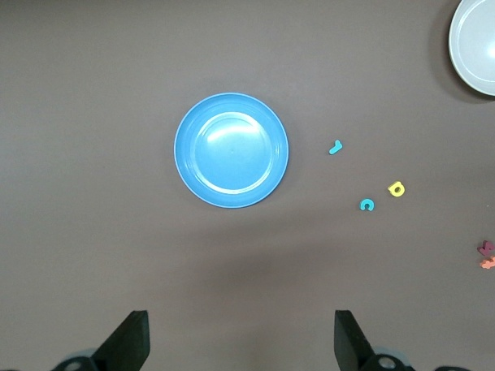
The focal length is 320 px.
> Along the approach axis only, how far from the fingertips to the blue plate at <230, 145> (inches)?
approx. 16 in
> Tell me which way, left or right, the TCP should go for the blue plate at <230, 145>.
left
